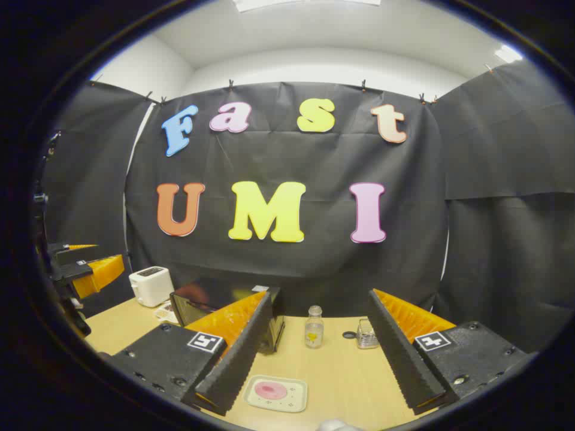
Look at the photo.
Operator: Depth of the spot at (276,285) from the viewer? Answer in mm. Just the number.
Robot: 817
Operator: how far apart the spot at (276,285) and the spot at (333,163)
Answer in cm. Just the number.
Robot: 67.8
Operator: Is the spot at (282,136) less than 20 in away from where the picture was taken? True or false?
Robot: false
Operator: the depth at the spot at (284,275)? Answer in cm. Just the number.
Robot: 81.4
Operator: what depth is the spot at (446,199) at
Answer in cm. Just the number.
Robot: 67.7
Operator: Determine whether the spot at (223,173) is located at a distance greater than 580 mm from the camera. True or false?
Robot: true
